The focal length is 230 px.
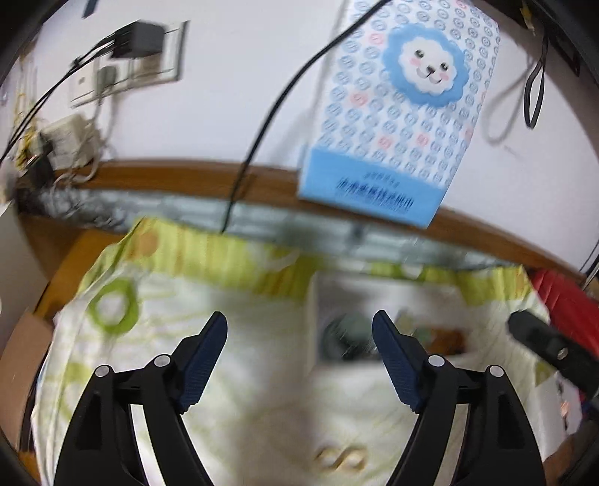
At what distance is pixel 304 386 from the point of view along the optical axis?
0.178 metres

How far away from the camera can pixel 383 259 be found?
0.342m

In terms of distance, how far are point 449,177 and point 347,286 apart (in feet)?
0.502

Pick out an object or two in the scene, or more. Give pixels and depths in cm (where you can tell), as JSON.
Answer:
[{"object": "box", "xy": [389, 295], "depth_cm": 23.9}, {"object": "charger", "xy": [139, 49]}, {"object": "wooden rail", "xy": [169, 176], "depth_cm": 24.5}, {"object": "black cable", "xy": [263, 128]}, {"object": "blue-and-white tissue pack", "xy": [404, 123], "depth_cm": 15.4}]

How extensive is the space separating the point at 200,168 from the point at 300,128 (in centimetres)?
12.7

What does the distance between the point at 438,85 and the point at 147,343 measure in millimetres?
344

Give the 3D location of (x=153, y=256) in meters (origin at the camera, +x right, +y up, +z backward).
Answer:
(-0.177, -0.002, -0.238)

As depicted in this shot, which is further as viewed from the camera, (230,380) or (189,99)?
(189,99)

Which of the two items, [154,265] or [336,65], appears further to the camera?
[154,265]

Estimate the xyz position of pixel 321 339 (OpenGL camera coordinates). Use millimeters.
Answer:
(20, -81, -208)

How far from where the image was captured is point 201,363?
76mm

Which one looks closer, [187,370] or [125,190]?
[187,370]

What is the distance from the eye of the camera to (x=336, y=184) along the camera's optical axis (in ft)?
0.656

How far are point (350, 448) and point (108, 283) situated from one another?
0.281 metres

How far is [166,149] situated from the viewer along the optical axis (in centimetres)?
25.8

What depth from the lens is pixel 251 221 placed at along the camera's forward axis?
32.2 centimetres

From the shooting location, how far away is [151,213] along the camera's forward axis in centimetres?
30.9

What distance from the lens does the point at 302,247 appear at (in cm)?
34.0
